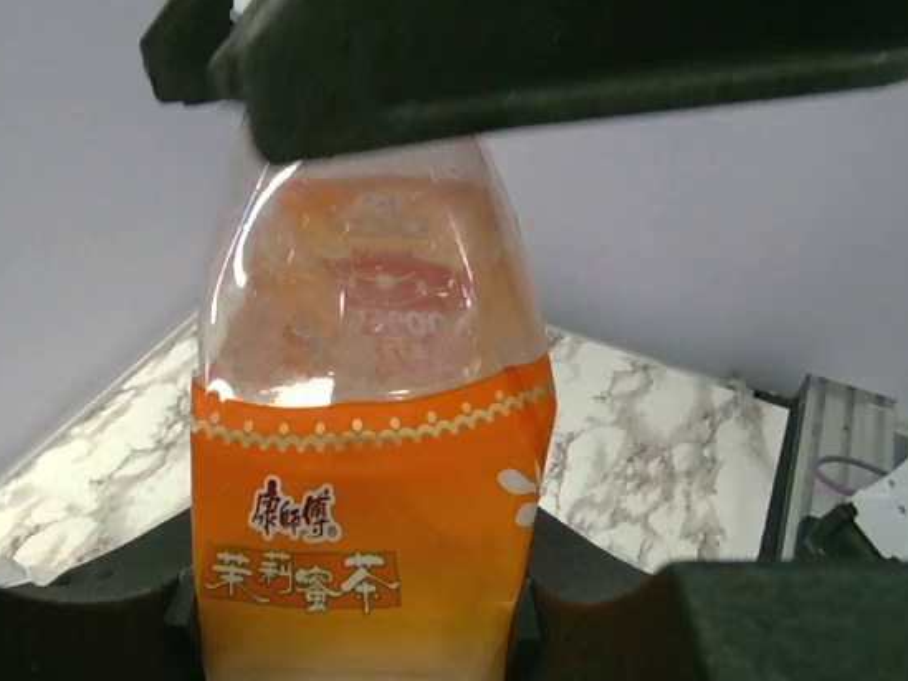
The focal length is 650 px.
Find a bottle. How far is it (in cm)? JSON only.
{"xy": [374, 397], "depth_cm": 7.1}
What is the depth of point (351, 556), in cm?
7.1
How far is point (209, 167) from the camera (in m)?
0.82
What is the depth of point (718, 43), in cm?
7.3
